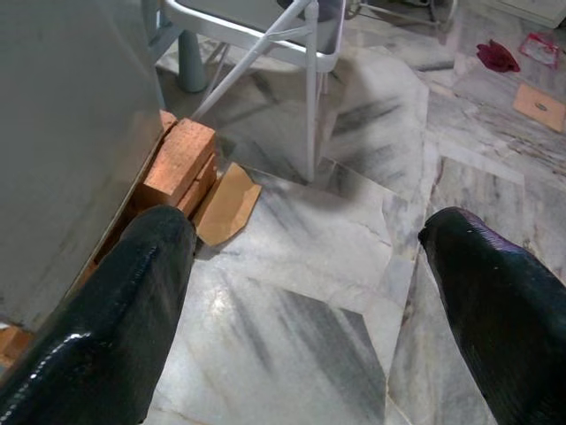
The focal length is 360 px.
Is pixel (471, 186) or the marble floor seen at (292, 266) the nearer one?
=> It's the marble floor seen at (292, 266).
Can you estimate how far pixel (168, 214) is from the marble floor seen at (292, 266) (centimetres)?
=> Roughly 83.5 cm in a straight line.
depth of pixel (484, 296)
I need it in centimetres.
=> Roughly 7.4 cm.
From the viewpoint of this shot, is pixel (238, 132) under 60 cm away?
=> Nope
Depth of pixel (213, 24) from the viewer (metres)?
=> Close to 0.708 m.
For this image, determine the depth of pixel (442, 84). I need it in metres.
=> The camera is 1.436 m from pixel (442, 84).
